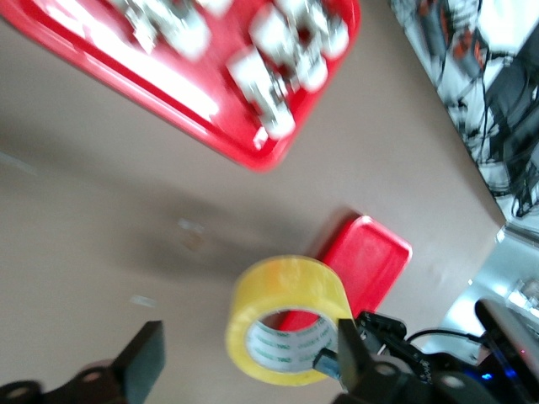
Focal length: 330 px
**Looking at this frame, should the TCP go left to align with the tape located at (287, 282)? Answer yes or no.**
No.

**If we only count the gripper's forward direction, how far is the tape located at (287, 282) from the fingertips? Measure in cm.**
Around 13.8 cm to go.

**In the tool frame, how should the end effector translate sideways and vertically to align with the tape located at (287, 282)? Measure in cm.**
Shift 2.4 cm to the right and 2.1 cm down.

